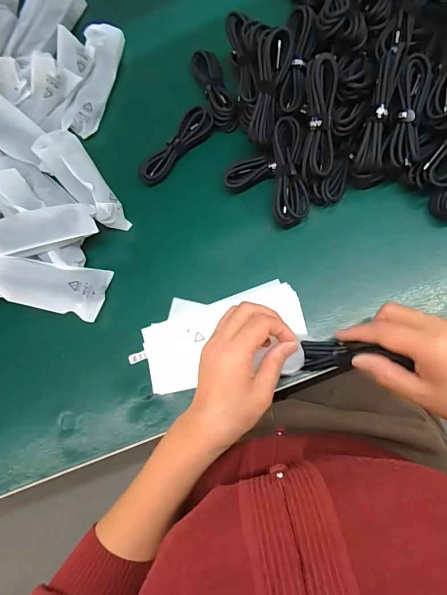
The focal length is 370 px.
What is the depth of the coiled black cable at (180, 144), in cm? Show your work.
Edges: (209, 113), (142, 181)
Physical size ≈ 11.3 cm
Apparent size = √((209 - 142)² + (181 - 113)²) = 95 px
Depth = focal length · physical size / apparent size = 370 · 11.3 / 95 = 44.0 cm
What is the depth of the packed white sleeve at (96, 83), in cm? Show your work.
Edges: (105, 23), (86, 139)
Physical size ≈ 14.9 cm
Apparent size = √((105 - 86)² + (139 - 23)²) = 118 px
Depth = focal length · physical size / apparent size = 370 · 14.9 / 118 = 46.7 cm
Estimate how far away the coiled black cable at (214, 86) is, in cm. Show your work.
Edges: (198, 50), (232, 131)
Physical size ≈ 10.6 cm
Apparent size = √((232 - 198)² + (131 - 50)²) = 88 px
Depth = focal length · physical size / apparent size = 370 · 10.6 / 88 = 44.6 cm
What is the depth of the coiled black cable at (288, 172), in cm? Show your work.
Edges: (289, 116), (290, 228)
Physical size ≈ 11.9 cm
Apparent size = √((290 - 289)² + (228 - 116)²) = 112 px
Depth = focal length · physical size / apparent size = 370 · 11.9 / 112 = 39.3 cm
